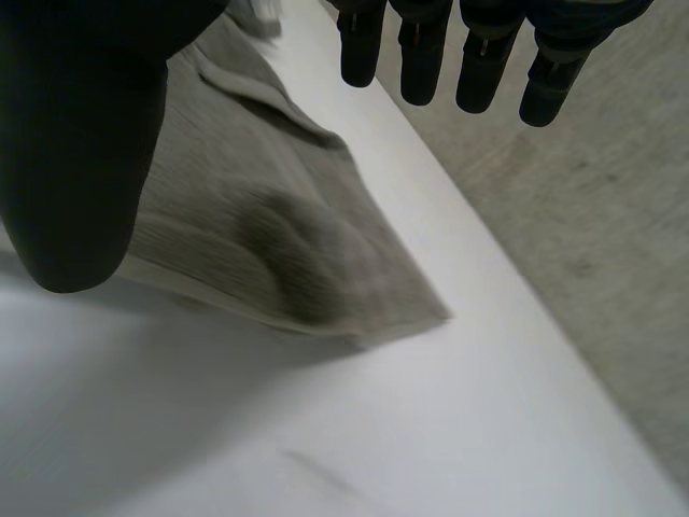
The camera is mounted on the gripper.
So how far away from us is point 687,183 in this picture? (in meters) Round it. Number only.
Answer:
0.50
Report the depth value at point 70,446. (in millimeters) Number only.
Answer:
137
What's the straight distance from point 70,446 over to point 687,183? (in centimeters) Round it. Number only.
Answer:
64
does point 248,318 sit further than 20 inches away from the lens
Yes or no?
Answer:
No
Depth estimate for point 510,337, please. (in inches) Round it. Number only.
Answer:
17
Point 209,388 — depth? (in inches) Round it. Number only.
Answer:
7
